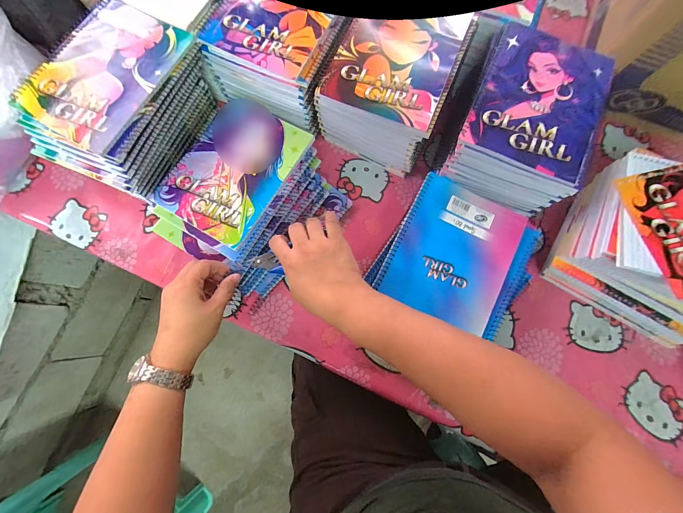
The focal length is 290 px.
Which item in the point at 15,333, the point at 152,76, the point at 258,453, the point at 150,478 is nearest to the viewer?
the point at 150,478

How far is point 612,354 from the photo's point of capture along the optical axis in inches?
16.67

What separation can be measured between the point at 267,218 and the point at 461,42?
34.8 centimetres

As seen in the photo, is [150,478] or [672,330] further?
[672,330]

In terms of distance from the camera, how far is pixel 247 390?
1066mm

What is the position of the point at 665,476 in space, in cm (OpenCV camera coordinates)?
(20.9, 14.2, 18.8)

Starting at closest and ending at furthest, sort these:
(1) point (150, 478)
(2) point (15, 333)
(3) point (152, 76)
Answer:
(1) point (150, 478)
(3) point (152, 76)
(2) point (15, 333)

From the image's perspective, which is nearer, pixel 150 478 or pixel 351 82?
pixel 150 478

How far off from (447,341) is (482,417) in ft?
0.21

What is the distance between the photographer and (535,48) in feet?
1.26

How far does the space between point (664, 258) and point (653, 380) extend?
0.702ft

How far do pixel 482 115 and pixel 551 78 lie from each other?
0.11 meters

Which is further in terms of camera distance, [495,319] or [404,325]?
[495,319]

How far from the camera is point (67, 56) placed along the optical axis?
37.9 cm

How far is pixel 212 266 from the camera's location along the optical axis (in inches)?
14.64

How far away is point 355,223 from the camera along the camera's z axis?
0.46 m

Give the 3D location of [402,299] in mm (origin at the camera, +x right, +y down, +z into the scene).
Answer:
(78, 54, 371)

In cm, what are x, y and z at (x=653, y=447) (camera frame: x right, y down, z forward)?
(42.2, 25.9, 39.4)

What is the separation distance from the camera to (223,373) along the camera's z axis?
1073 mm

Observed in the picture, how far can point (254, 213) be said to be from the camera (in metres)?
0.40

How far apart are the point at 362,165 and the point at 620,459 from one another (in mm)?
433

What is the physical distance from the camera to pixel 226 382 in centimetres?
106.6

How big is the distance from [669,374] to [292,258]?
0.55m
